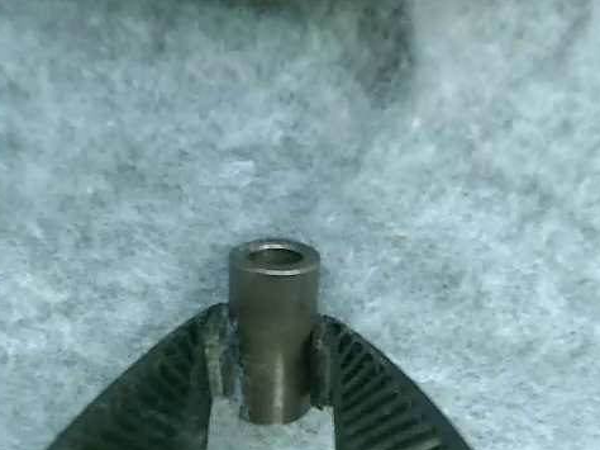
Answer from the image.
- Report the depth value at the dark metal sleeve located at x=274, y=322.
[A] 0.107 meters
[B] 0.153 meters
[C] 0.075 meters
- A
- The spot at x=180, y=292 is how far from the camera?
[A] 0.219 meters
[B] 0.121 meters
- B
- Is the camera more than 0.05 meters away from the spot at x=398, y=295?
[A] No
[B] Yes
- B
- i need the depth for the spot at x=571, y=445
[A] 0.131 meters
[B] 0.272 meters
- A
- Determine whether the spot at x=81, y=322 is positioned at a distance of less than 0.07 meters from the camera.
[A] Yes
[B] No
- B
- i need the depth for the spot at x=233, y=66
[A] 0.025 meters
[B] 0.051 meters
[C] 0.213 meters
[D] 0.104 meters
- D
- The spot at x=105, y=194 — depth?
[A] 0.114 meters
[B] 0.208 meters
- A
